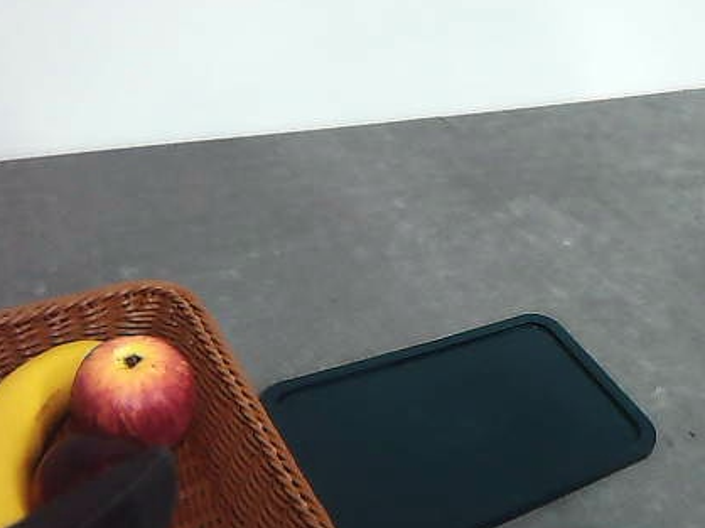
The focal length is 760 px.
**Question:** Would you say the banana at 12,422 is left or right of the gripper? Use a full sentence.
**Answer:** With the gripper as reference, the banana at 12,422 sits to the left.

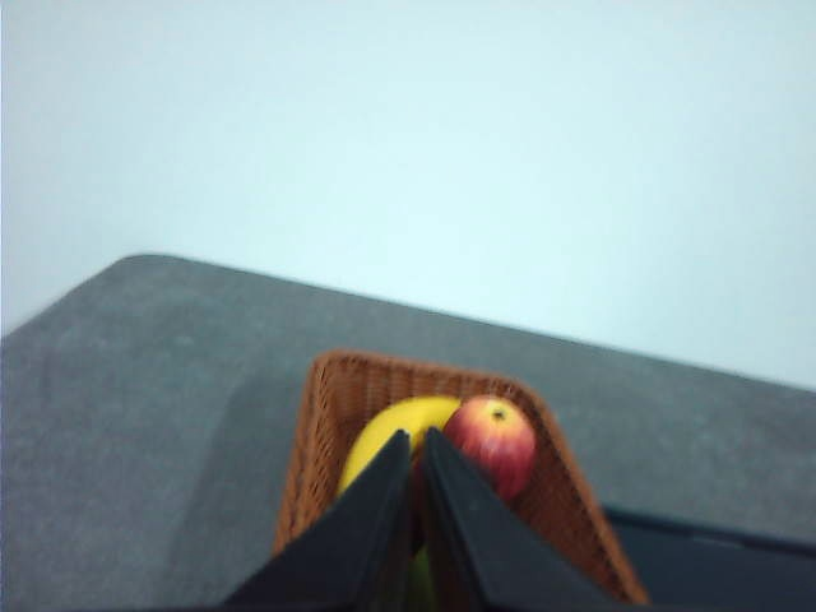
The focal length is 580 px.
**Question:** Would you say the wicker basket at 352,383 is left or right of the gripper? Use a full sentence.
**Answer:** With the gripper as reference, the wicker basket at 352,383 sits to the left.

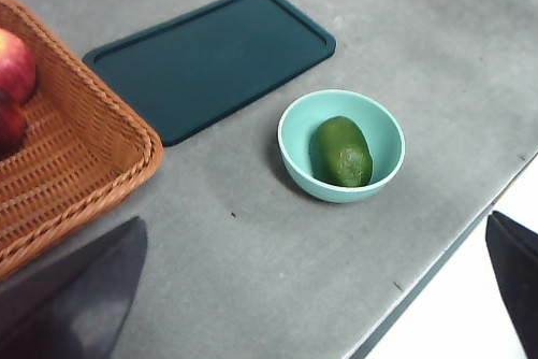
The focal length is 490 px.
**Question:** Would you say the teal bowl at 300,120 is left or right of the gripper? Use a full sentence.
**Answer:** With the gripper as reference, the teal bowl at 300,120 sits to the left.

